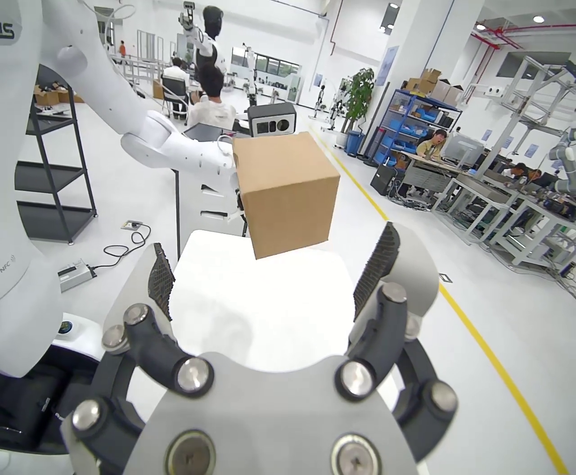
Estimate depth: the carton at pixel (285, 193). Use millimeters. Approx. 177 millimeters.
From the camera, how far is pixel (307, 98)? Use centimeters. Approx. 564.8 centimeters.
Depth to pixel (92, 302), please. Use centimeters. Approx. 110.6 centimeters.
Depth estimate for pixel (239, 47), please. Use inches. Approx. 199.3 inches.
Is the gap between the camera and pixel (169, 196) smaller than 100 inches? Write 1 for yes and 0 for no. 1
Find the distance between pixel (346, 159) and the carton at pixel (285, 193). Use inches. Approx. 200.2 inches.
